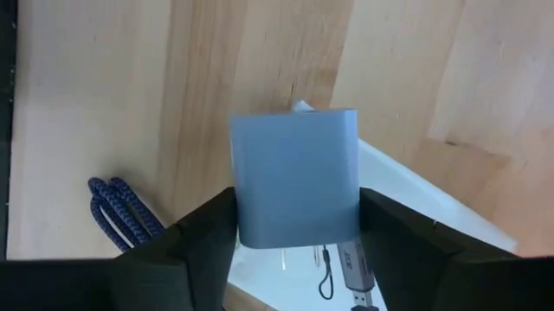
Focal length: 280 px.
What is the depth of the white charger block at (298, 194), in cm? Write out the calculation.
True span ~ 4.3 cm
Opposite edges: (292, 114), (302, 245)
Apparent span = sqrt((302 - 292)**2 + (245 - 114)**2) = 131 px
Distance = focal length * true span / apparent span = 280 * 4.3 / 131 = 9.2 cm
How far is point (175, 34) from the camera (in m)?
0.124
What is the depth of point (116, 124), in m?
0.131
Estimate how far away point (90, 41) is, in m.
0.124
